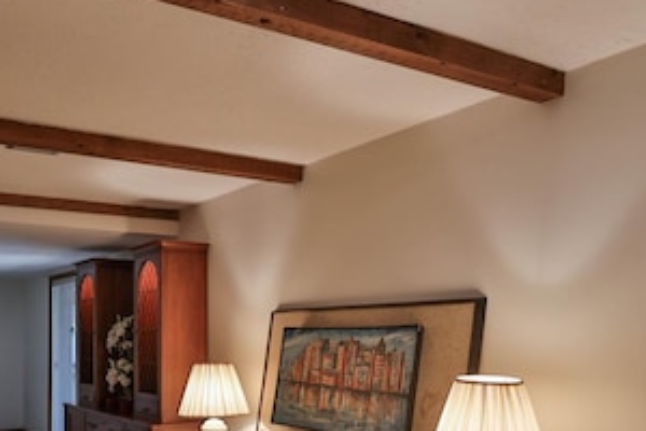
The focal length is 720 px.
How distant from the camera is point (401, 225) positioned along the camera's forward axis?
383 cm

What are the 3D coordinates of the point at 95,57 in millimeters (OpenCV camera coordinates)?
(-878, -600, 2814)

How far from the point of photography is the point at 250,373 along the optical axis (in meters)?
4.86

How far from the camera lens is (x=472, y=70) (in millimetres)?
2796

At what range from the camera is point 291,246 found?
4645 millimetres

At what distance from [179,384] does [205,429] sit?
2.68ft

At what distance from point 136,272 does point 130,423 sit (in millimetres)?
1215

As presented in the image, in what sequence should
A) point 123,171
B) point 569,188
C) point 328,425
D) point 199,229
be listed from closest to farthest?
point 569,188 < point 328,425 < point 123,171 < point 199,229

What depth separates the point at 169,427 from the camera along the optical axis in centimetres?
504

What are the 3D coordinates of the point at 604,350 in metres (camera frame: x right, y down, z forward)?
(1.06, 0.52, 2.83)

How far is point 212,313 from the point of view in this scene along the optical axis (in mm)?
5429

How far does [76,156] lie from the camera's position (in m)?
4.14

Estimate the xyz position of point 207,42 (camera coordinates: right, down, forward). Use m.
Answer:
(-0.43, -0.62, 2.72)

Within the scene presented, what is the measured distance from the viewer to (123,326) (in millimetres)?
6005

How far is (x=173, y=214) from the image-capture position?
605cm

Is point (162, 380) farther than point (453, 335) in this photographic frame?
Yes

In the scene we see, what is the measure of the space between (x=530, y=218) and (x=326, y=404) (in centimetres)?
156

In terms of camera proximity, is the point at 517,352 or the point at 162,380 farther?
the point at 162,380

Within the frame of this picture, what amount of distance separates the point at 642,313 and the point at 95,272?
484 centimetres

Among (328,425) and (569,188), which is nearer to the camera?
(569,188)

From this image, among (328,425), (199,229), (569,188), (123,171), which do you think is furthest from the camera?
(199,229)

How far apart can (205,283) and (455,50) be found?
3.28 meters

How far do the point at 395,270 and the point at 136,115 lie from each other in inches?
60.0
